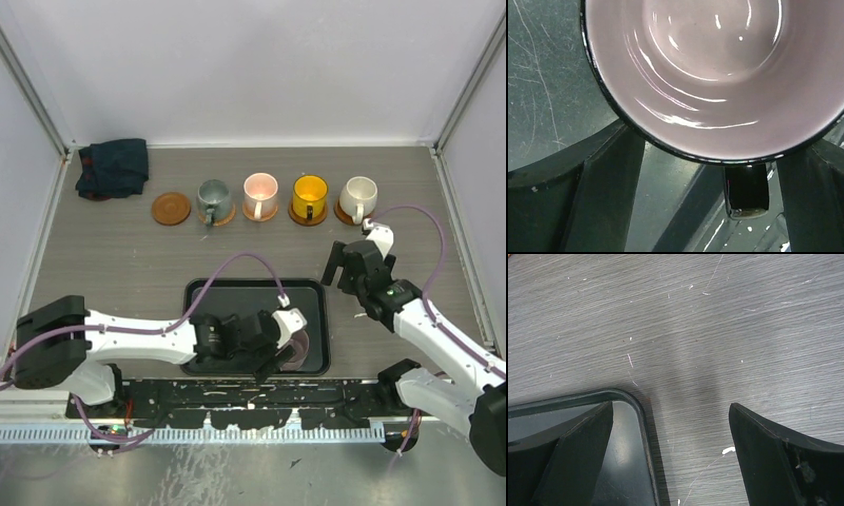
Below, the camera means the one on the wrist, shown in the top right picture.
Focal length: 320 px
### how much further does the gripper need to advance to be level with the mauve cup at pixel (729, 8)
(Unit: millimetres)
That'd be 14 millimetres.

